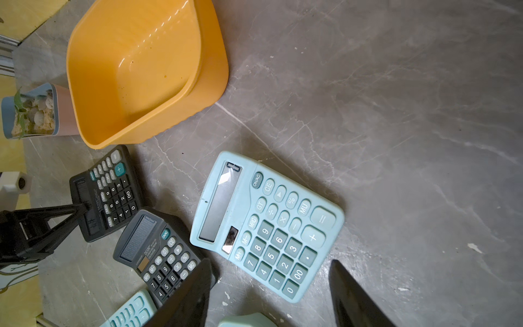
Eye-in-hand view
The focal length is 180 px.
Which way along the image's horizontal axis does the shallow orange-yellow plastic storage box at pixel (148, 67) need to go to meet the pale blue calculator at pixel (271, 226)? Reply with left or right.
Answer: right
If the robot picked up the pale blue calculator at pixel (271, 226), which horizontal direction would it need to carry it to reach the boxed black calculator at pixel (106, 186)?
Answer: left
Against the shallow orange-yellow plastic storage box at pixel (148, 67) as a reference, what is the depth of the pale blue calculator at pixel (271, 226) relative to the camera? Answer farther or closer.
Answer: closer
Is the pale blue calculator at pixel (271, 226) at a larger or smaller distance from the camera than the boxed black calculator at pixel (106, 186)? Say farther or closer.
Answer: closer
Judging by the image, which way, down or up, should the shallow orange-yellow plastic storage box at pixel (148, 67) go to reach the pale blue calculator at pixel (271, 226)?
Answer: down
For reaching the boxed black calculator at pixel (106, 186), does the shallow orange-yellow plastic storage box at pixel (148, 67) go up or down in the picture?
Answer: down
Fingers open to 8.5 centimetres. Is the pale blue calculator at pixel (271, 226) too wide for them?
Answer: yes
